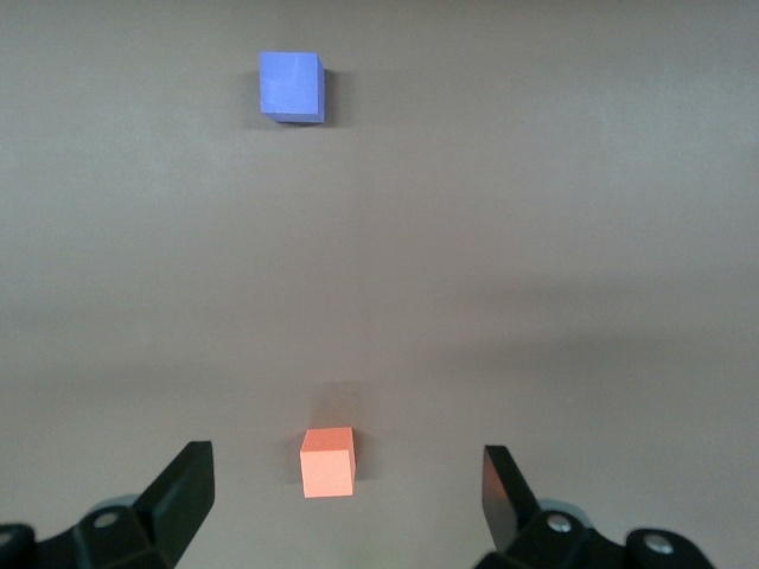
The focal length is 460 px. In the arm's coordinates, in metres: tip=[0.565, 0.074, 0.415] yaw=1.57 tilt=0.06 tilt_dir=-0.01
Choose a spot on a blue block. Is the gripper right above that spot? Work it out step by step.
Blue block: at (291, 76)
Spot straight below the gripper: (370, 277)
Offset right in the picture ≈ -0.078 m
Offset up in the picture ≈ 0.221 m
Picture right, in the arm's axes = (cos(yaw), sin(yaw)) = (cos(1.57), sin(1.57)) = (0.001, 1.000)
Picture up, in the arm's axes = (-sin(yaw), cos(yaw)) = (-1.000, 0.001)
Move = offset right × picture right + offset up × picture up = -0.078 × (0.001, 1.000) + 0.221 × (-1.000, 0.001) = (-0.221, -0.078) m
New position = tip + move = (0.565, 0.074) + (-0.221, -0.078) = (0.344, -0.004) m
Distance to move = √((-0.221)² + (-0.078)²) = 0.234 m
Lined up (within 0.02 m)? 0.234 ≥ 0.02, so no
